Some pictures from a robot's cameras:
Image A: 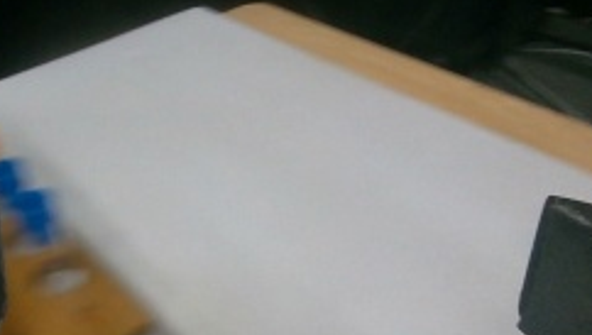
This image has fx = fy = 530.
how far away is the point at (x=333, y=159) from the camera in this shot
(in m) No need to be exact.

0.42 m

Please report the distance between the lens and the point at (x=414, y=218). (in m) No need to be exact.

0.37 m

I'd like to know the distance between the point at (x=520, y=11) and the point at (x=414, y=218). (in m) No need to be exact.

1.53 m

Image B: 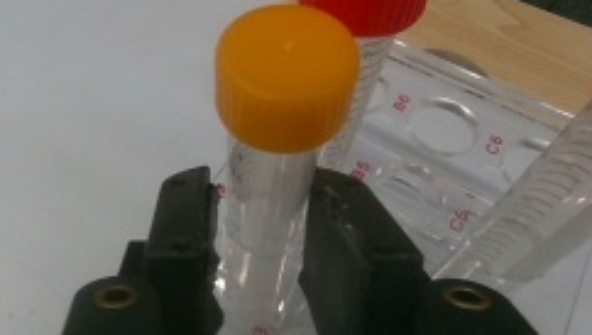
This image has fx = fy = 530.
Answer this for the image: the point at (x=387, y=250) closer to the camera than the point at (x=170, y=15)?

yes

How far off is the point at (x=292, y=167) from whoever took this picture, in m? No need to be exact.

0.07 m

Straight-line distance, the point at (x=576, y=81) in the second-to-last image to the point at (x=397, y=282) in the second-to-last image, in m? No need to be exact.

1.67 m

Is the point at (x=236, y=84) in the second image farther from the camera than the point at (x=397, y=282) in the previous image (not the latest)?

no

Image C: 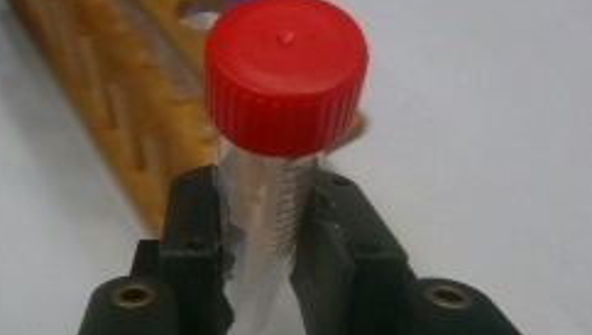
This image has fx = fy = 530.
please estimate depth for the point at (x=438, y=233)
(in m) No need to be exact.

0.26 m

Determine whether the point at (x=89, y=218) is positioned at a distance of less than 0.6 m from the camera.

yes

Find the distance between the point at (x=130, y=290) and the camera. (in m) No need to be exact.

0.07 m

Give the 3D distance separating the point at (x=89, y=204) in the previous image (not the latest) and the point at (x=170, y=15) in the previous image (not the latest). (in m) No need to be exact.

0.11 m

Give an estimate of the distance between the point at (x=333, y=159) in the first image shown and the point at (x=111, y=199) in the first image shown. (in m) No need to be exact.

0.17 m

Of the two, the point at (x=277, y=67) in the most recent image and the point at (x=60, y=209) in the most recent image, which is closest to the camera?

the point at (x=277, y=67) in the most recent image

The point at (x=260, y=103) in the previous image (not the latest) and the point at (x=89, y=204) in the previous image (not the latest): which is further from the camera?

the point at (x=89, y=204) in the previous image (not the latest)

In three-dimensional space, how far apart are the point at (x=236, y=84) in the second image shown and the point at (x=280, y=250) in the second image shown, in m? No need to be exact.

0.04 m

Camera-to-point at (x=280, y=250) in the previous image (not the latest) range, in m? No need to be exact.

0.10 m

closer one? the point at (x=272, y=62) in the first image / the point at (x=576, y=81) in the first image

the point at (x=272, y=62) in the first image

